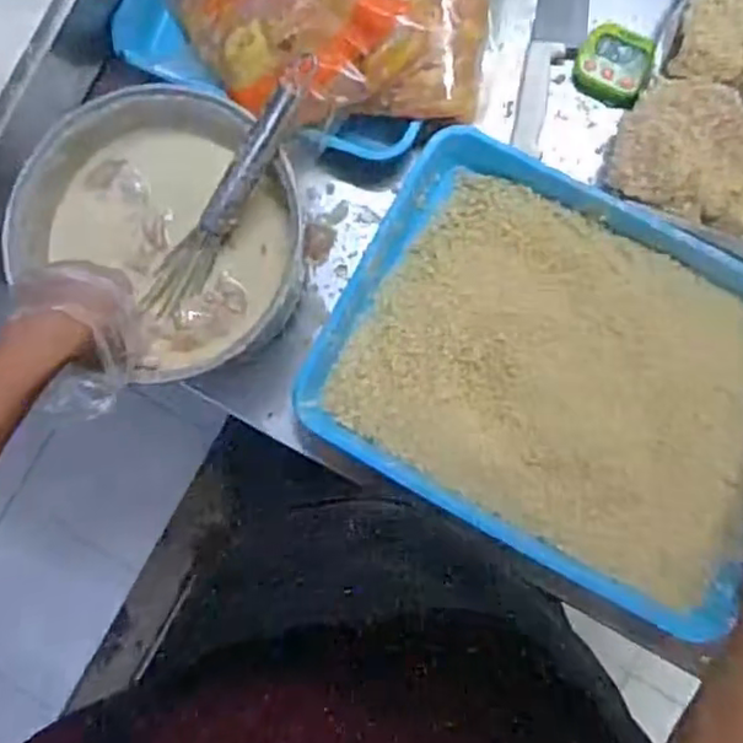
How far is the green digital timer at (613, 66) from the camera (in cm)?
72.7
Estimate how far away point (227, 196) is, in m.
0.605
